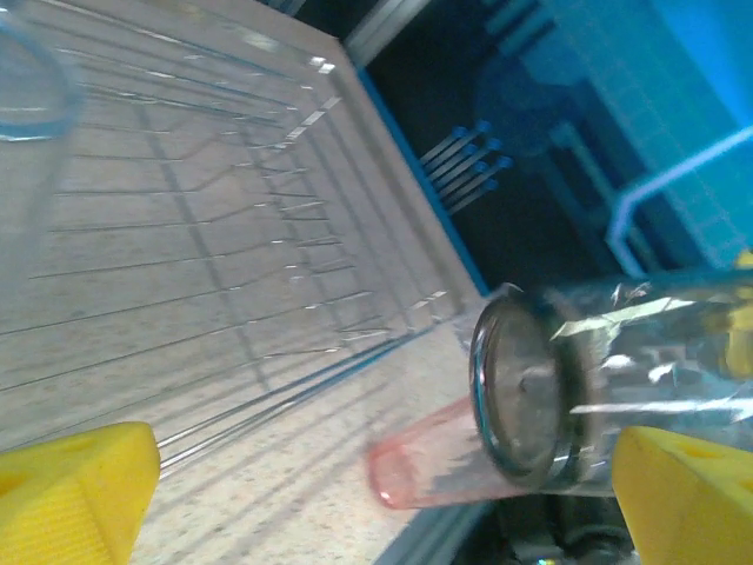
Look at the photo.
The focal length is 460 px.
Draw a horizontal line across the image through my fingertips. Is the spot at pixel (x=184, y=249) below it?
no
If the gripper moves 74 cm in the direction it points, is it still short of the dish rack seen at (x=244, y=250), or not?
no
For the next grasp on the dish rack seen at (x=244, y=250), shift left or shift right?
left
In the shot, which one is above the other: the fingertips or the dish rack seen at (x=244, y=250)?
the dish rack seen at (x=244, y=250)
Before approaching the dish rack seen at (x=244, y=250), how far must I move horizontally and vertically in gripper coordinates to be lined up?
13.1 cm to the left, then 9.5 cm down
